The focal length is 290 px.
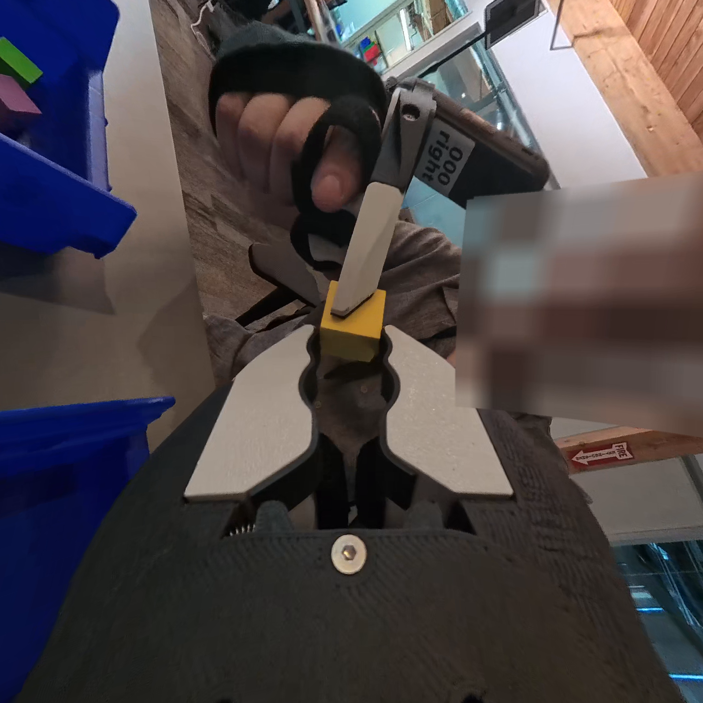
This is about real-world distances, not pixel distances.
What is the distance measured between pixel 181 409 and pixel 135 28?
55.4cm

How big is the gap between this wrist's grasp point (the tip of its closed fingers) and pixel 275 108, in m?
0.128

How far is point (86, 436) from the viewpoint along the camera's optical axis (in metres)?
0.166

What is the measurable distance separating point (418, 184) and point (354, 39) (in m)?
2.040

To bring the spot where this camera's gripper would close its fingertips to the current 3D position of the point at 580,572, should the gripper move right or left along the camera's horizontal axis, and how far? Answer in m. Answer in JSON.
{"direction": "right", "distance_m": 0.040}

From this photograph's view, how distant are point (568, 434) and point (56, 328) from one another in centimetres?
358.9

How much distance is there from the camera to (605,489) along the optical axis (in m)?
2.658

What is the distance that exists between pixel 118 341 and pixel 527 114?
436.3cm

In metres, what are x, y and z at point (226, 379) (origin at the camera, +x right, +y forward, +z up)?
(-0.210, 0.496, -0.046)

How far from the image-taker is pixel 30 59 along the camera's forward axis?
25.9 cm

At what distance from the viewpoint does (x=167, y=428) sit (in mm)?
276

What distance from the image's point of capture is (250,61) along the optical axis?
0.524 feet

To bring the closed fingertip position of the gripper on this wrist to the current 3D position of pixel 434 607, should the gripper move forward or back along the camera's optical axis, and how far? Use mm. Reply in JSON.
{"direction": "back", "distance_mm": 100}

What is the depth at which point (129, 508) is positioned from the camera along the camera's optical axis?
0.060m

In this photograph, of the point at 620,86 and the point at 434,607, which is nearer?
the point at 434,607

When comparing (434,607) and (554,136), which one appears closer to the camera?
(434,607)

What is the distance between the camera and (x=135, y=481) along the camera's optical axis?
65 mm

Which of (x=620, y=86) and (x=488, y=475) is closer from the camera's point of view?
(x=488, y=475)

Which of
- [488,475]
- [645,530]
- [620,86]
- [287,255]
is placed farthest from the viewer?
[620,86]

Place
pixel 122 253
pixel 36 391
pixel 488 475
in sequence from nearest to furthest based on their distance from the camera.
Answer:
pixel 488 475, pixel 36 391, pixel 122 253

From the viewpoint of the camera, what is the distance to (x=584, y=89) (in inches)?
116.20

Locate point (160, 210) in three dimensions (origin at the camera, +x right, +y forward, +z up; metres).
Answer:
(-0.229, 0.354, 0.169)

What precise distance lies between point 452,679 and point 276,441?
0.052 meters

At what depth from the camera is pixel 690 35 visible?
2.340m

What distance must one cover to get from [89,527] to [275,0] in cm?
404.5

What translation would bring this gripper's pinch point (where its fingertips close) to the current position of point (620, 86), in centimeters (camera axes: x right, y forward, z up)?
(259.0, 269.2, 253.7)

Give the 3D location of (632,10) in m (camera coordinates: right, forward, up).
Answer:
(2.594, 2.727, 3.156)
